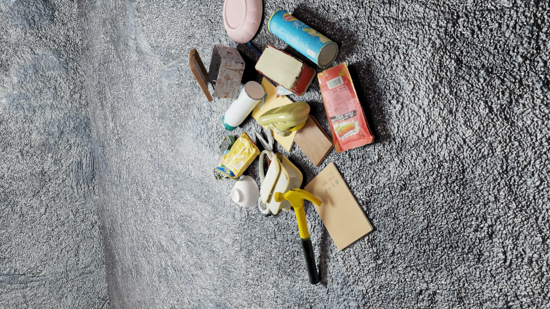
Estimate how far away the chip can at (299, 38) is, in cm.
103.2
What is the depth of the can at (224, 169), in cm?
137.3
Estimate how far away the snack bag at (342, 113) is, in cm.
97.4
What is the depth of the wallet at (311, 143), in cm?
109.9
